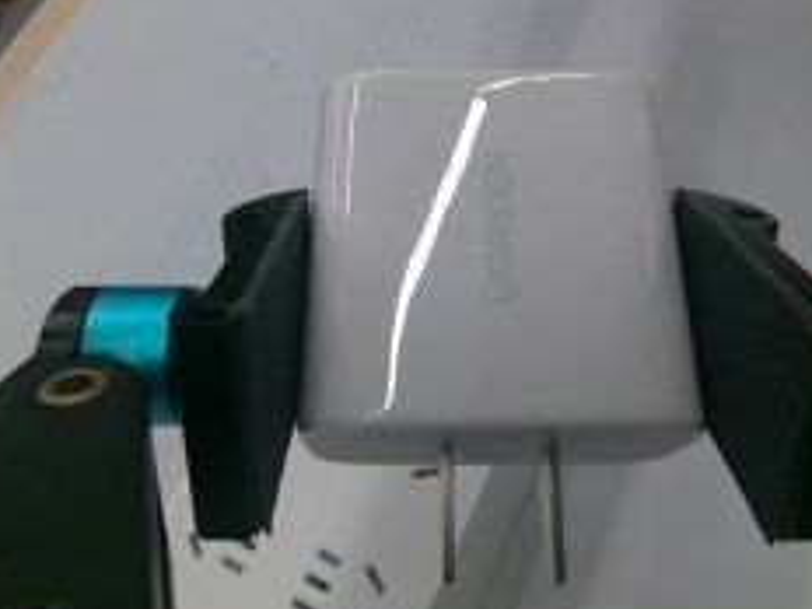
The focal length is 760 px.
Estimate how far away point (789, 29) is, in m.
0.278
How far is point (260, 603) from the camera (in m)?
0.192
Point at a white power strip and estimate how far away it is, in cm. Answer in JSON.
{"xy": [327, 589], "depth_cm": 18.8}
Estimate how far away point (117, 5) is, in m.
0.488
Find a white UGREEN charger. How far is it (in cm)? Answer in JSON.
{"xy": [498, 337], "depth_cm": 7.9}
